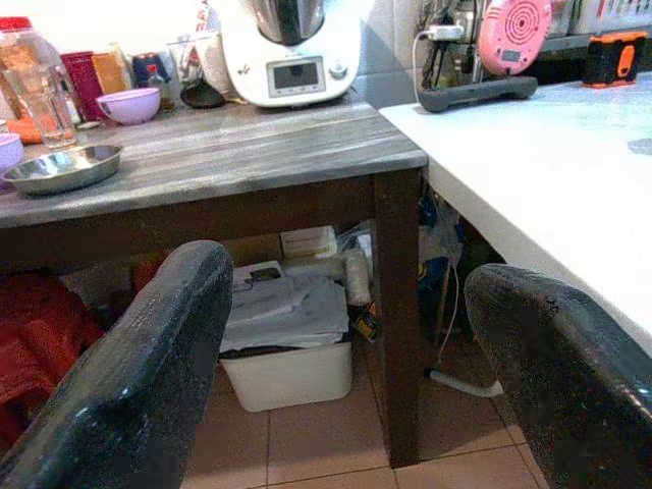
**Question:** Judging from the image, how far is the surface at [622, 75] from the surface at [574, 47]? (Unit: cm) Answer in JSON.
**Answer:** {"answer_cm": 12.0}

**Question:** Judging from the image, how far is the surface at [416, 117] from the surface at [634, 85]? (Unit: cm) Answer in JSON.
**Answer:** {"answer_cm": 41.9}

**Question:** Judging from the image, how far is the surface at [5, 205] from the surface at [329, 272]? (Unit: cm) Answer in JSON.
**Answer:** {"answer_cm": 73.4}

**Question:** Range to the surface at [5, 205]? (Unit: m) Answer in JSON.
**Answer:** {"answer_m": 0.546}

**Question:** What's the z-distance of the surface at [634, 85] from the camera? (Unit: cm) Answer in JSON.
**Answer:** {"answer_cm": 76.2}

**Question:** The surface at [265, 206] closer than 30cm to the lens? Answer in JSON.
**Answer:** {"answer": false}

